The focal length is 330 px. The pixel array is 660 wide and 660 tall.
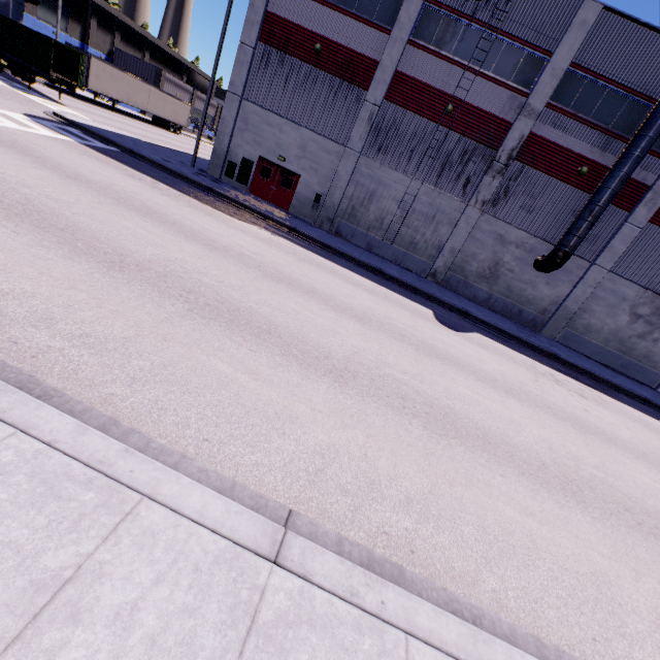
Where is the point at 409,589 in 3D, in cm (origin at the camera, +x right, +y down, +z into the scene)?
(80, 260, 331)

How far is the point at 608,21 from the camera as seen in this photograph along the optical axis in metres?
15.9

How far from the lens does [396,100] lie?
18.6 m

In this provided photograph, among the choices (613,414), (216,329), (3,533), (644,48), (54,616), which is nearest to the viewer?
(54,616)

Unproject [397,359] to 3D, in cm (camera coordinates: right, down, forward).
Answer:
(174, 76, 850)

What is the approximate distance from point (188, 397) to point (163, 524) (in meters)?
1.90

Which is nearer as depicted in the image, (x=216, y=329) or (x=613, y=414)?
(x=216, y=329)

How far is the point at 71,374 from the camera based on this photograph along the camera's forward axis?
3.96 m

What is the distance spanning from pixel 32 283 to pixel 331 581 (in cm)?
593

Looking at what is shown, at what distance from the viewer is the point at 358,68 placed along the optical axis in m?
18.5

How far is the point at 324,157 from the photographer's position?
66.6ft

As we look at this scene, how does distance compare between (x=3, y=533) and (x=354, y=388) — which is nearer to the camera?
(x=3, y=533)

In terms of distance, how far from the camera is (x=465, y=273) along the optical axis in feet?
68.6

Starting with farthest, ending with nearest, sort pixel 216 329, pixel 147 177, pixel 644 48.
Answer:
pixel 644 48 > pixel 147 177 > pixel 216 329

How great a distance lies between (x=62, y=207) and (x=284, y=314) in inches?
237

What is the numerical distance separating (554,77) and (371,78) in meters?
9.32

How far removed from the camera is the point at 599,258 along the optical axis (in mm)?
19000

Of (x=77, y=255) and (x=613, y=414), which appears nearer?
(x=77, y=255)

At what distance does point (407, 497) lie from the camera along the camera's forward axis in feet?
14.7

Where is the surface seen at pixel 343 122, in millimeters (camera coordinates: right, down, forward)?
(822, -12269, 19484)

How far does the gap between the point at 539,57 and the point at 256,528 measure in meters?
23.9

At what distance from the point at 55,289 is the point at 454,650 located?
6810mm

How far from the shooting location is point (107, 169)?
13055mm
